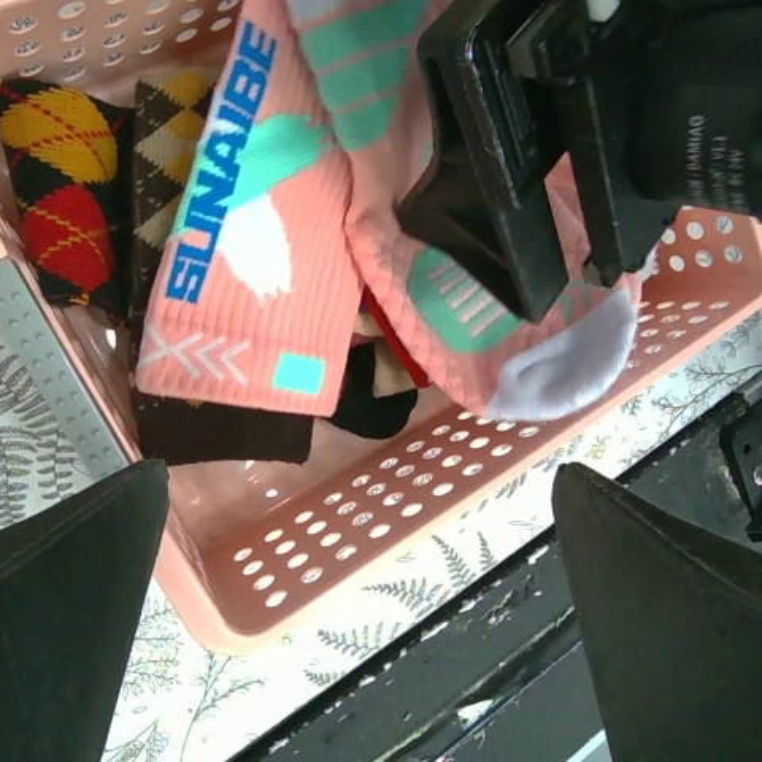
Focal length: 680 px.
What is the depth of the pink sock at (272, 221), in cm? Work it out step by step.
Physical size ≈ 11.8 cm
Opposite edges: (231, 403), (307, 69)
Apparent size = √((307 − 231)² + (403 − 69)²) = 343 px
Distance from the camera = focal length × physical size ÷ apparent size = 680 × 11.8 ÷ 343 = 23.4 cm
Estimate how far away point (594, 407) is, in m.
0.276
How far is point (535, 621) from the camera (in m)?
0.373
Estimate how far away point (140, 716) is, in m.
0.294
